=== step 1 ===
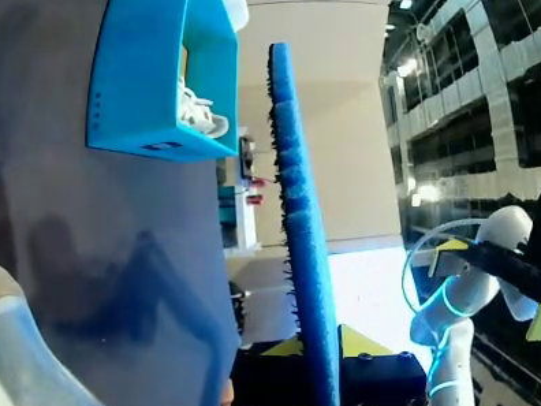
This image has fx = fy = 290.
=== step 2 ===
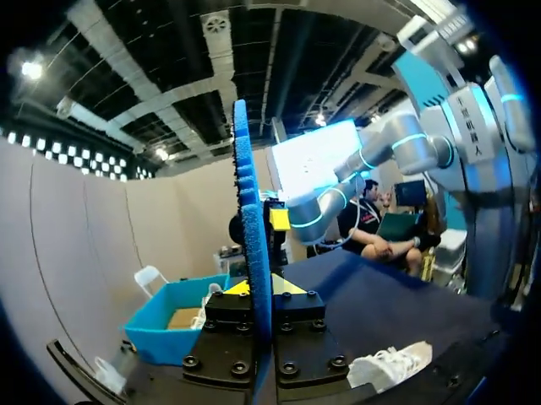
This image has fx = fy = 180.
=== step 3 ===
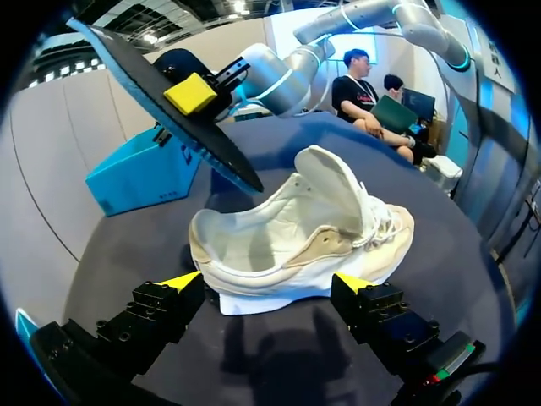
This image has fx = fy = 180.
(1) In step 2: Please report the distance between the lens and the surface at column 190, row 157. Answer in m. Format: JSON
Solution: {"result_m": 6.54}
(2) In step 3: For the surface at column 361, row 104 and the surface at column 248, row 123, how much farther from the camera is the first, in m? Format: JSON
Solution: {"result_m": 0.25}
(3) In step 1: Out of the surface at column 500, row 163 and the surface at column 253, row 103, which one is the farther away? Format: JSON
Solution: {"result": "surface at column 500, row 163"}
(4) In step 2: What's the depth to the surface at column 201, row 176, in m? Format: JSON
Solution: {"result_m": 2.51}
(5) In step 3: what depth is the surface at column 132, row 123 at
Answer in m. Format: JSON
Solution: {"result_m": 1.67}
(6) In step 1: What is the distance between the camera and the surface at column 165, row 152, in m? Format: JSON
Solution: {"result_m": 0.48}
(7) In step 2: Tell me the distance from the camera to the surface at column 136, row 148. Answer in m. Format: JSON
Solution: {"result_m": 4.94}
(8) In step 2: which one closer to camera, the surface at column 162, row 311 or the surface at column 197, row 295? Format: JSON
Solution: {"result": "surface at column 162, row 311"}
